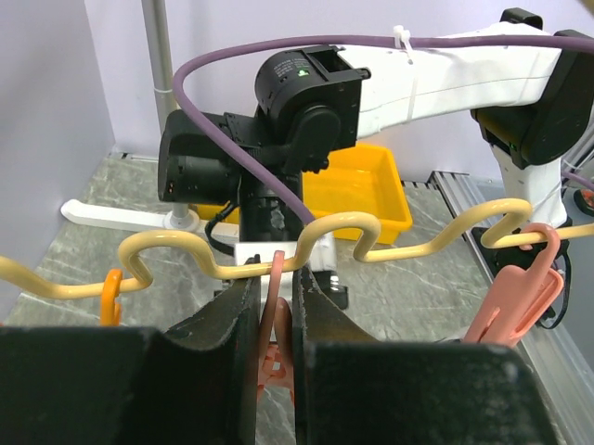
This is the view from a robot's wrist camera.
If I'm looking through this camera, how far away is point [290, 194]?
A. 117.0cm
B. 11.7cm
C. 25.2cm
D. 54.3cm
C. 25.2cm
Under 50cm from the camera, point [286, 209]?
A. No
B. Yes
B. Yes
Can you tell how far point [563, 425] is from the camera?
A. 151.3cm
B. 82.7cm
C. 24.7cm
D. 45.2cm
D. 45.2cm
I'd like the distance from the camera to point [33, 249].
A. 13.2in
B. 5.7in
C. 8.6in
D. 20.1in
D. 20.1in
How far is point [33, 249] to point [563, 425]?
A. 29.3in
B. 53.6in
A. 29.3in
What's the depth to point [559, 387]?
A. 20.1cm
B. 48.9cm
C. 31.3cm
B. 48.9cm
